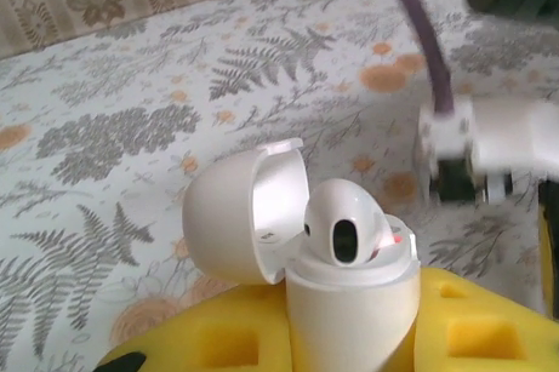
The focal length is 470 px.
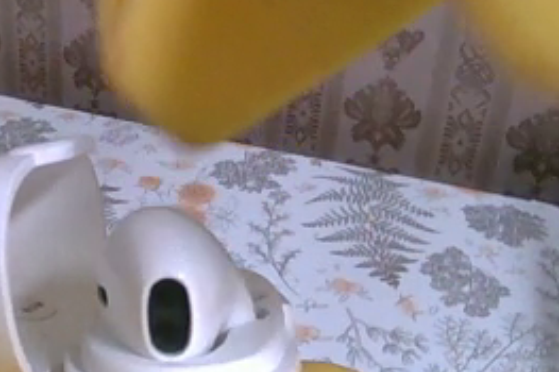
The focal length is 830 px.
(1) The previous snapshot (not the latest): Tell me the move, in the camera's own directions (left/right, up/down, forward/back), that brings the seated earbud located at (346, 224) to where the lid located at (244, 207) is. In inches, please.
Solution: 0.6 inches left, 0.1 inches up, 0.0 inches back
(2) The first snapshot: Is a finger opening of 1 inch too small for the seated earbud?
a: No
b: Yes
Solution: a
